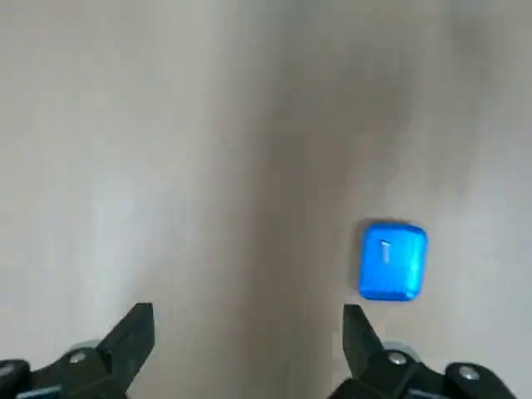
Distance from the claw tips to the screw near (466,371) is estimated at 9.3 centimeters.
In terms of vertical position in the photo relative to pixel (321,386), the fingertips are further up.
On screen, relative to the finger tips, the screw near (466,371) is lower.
